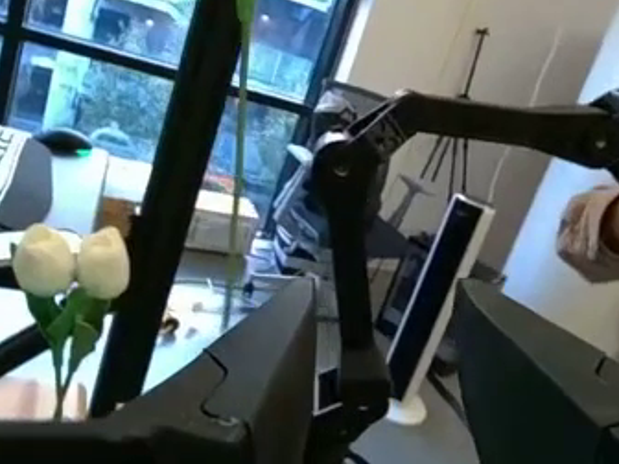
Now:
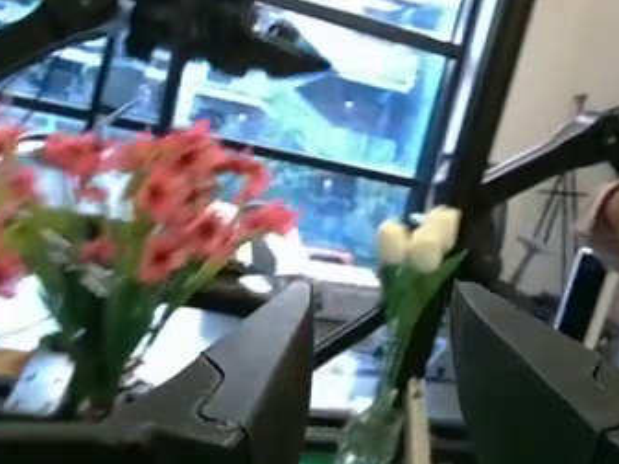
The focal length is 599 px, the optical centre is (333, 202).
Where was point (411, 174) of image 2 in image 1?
[301, 100]
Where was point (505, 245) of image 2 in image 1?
[388, 182]
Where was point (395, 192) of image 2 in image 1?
[290, 119]
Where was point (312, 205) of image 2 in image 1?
hidden
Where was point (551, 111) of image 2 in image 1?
[451, 45]
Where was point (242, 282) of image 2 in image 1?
out of view
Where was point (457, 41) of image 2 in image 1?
out of view
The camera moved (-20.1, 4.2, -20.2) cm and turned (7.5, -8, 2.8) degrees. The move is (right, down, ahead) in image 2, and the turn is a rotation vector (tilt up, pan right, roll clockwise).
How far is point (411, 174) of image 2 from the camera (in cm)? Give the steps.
In image 1: (301, 100)
Lens distortion: small
Corrected for the turn = (301, 100) rotated by (-7.5, 8, -2.8) degrees = (382, 179)
Disparity in x = 382 − 411 = -29 px
Pixels from centre = 382 − 333 = 49 px
Depth = (focal length × move right − pixels from centre × move ahead) / disparity = (599 × (-20.1) − 49 × (-20.2)) / (-29) = (-12039.9 − (-989.8)) / (-29) = -11050.1 / (-29) = 381.0 cm
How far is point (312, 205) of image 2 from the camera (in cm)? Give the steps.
In image 1: hidden, so can't triangulate
Depth ≈ 371.1 cm
